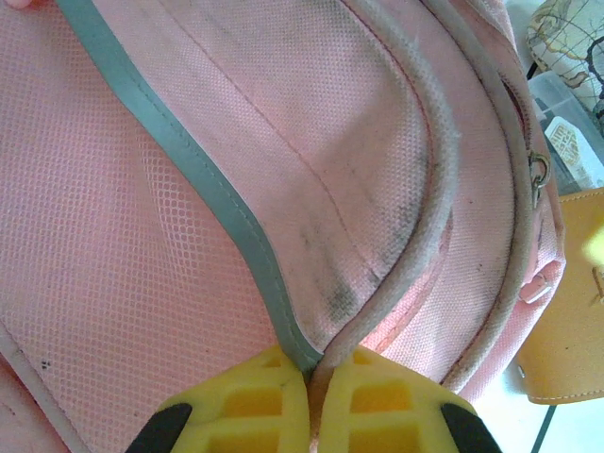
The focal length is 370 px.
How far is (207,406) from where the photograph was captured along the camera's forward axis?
6.3 cm

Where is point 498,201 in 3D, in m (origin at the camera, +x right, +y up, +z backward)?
(0.056, 0.008, -0.104)

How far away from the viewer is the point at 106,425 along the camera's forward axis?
10.0cm

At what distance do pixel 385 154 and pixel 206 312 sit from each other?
0.199 ft

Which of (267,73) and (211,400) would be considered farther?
(267,73)

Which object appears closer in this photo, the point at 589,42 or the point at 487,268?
the point at 487,268

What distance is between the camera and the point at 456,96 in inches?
3.89

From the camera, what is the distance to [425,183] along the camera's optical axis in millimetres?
89

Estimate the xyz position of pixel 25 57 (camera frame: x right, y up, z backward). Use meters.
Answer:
(-0.083, 0.052, -0.112)

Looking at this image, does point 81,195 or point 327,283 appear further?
point 81,195

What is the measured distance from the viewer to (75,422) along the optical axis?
101 mm

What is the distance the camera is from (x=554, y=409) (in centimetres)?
20.9

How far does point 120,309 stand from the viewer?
103 millimetres

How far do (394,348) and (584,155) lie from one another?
0.671 feet

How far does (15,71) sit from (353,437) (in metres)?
0.14

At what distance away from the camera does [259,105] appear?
0.10 m

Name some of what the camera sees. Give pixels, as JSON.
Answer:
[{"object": "pale reflective strip", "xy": [203, 184]}]

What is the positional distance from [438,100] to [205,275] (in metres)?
0.07
